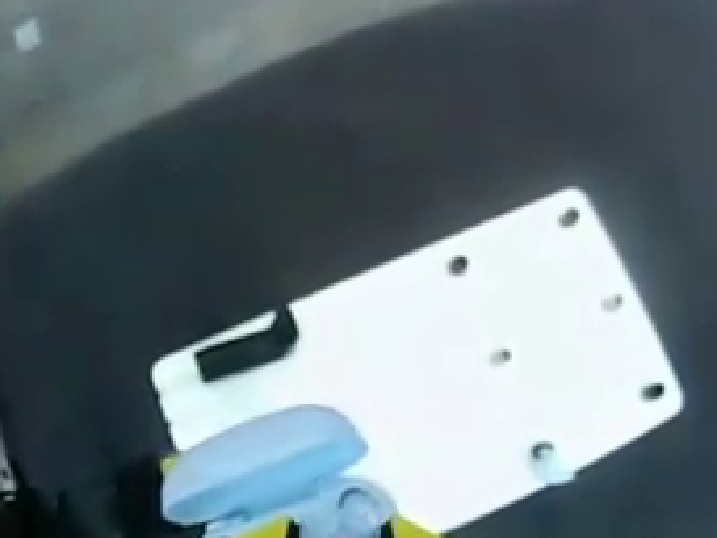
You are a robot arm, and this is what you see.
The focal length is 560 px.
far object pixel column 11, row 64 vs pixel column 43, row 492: Pixel column 11, row 64
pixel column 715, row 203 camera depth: 0.33 metres
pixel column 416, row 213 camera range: 0.35 metres
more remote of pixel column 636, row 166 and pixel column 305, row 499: Pixel column 636, row 166
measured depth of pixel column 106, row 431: 0.32 metres
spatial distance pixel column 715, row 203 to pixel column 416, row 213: 0.21 metres
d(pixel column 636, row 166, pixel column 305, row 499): 0.33 metres
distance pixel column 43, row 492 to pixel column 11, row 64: 1.62 metres
